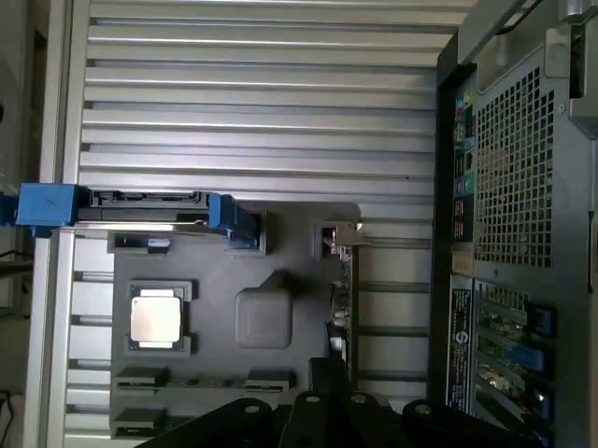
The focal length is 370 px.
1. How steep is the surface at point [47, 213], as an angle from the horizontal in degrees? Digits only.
3
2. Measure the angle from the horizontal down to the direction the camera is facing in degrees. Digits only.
87
